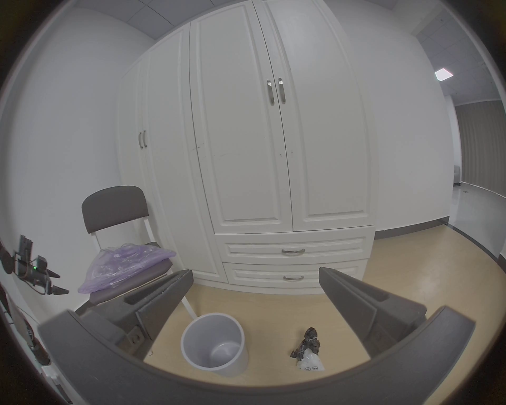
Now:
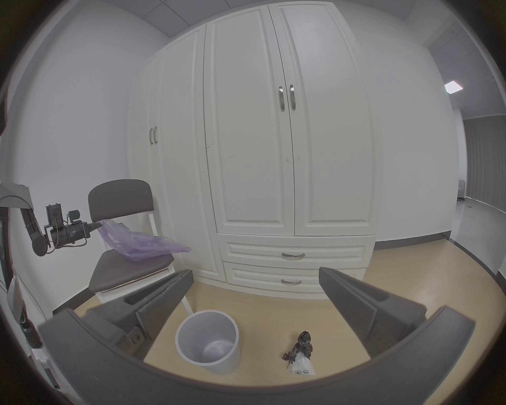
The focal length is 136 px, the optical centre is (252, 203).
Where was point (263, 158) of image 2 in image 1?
[255, 154]
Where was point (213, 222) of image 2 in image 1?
[210, 223]
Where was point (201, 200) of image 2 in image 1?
[195, 202]
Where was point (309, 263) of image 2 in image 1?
[310, 258]
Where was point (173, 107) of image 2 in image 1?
[161, 109]
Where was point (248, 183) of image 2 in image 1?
[242, 181]
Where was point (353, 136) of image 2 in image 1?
[346, 127]
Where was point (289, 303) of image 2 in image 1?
[292, 300]
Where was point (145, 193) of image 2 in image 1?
[138, 199]
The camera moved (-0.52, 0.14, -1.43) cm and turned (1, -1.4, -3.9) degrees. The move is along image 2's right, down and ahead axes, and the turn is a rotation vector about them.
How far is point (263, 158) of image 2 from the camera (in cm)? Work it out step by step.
Match in image 1: (255, 154)
Lens distortion: small
Without the rotation = (255, 154) rotated by (-1, 1.4, 3.9) degrees = (262, 157)
Parallax in x = 262 - 263 = -1 px, too small to triangulate
Depth by eye ≈ 56.1 cm
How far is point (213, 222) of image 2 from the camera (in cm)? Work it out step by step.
Match in image 1: (210, 223)
Lens distortion: small
Without the rotation = (210, 223) rotated by (-1, 1.4, 3.9) degrees = (212, 222)
Parallax in x = 212 - 213 = -1 px, too small to triangulate
Depth by eye ≈ 70.6 cm
